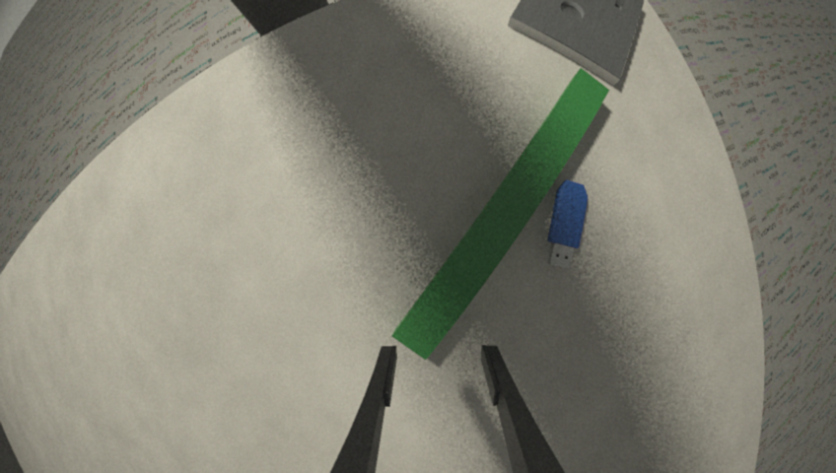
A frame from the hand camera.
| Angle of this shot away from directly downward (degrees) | 3° |
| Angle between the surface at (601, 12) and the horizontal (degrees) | 0° |
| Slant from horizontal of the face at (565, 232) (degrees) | 0° |
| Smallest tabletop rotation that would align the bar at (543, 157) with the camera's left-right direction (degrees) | 54° |
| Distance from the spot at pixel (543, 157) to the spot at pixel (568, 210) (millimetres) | 32 mm |
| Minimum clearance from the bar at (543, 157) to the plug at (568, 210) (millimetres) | 6 mm |
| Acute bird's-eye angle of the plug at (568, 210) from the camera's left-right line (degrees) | 77° |
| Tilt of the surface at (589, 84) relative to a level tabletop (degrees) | 0° |
